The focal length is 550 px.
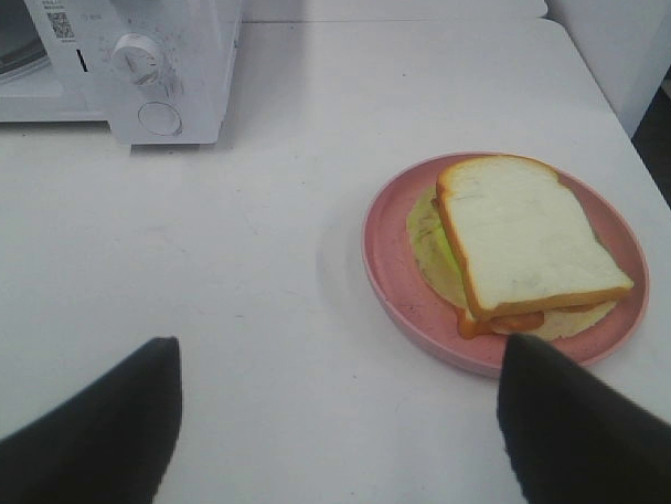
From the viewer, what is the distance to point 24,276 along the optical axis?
437mm

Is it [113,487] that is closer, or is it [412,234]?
[113,487]

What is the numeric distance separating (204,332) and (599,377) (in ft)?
0.916

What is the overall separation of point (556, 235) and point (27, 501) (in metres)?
0.380

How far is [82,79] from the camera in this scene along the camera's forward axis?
1.490 ft

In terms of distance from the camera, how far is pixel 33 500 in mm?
65

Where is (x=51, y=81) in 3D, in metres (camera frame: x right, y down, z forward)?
(-0.244, -0.147, 0.476)

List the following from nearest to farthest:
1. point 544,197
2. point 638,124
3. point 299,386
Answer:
1. point 299,386
2. point 544,197
3. point 638,124

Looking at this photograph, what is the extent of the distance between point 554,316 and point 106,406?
13.58 inches

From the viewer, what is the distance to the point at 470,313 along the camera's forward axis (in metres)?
0.373

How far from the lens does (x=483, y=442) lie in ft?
1.167

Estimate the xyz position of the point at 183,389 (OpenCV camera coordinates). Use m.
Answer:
(-0.102, 0.092, 0.378)

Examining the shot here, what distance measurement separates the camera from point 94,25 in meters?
0.417

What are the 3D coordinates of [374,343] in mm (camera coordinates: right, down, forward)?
(28, 66, 399)

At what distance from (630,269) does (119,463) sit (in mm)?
407

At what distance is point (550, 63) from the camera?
623 mm

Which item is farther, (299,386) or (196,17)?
(196,17)

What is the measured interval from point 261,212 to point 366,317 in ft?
0.455

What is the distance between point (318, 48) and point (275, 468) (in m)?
0.475

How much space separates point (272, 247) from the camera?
45.5 cm

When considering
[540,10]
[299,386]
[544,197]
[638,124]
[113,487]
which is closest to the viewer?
[113,487]

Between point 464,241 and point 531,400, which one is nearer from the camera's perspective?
point 531,400

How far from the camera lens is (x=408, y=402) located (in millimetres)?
371
